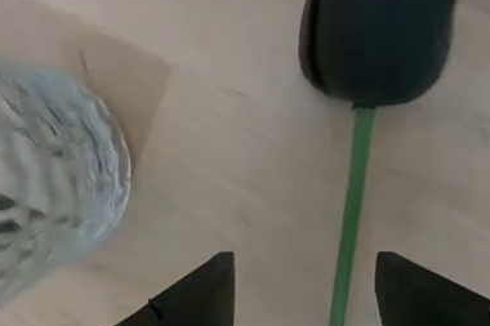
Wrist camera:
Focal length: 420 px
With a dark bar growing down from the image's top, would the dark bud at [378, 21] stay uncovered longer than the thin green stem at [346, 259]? no
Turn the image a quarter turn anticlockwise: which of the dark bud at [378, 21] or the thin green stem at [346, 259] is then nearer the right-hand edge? the thin green stem
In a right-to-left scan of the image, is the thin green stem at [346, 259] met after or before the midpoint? before
